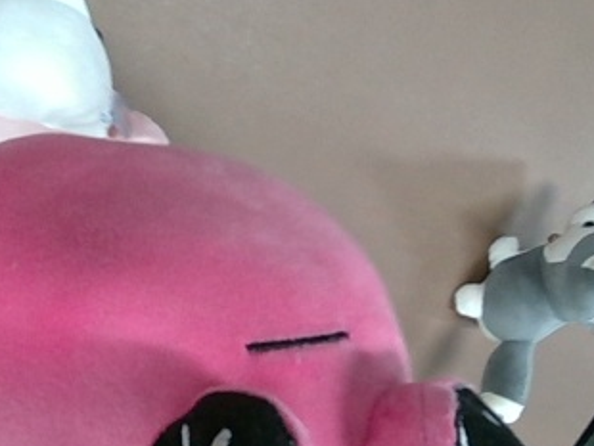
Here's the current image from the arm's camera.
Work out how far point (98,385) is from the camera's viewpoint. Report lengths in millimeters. 173 mm
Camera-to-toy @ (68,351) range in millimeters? 175 mm
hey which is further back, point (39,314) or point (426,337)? point (426,337)
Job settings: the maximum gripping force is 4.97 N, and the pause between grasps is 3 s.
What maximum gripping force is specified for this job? The maximum gripping force specified for this job is 4.97 N.
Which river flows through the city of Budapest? The Danube flows through the city of Budapest.
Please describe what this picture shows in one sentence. The picture shows a large pink plush object in the foreground, a partly visible white and pale pink object at the upper left, and a grey and white stuffed animal at the right, all against a plain brownish surface.
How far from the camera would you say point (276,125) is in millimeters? 637 mm
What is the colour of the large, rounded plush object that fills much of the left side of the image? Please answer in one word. Pink
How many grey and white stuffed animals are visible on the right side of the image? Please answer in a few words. Only one.
